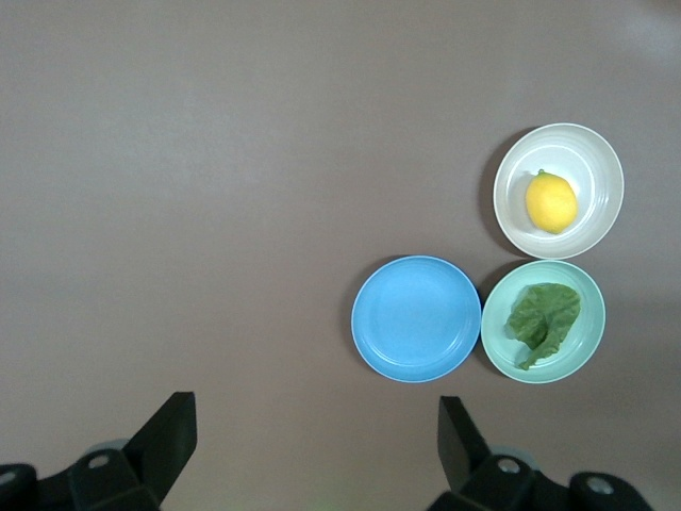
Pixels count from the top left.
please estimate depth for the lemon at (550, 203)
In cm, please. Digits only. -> 56.8
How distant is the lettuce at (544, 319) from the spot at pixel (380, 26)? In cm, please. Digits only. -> 50.2
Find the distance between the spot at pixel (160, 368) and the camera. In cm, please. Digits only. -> 63.5
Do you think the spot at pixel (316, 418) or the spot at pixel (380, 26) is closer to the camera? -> spot at pixel (380, 26)
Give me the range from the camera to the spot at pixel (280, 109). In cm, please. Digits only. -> 58.5
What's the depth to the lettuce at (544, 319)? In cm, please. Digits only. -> 64.4
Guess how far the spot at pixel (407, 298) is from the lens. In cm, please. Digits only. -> 63.0
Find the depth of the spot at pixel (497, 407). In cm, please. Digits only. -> 67.3
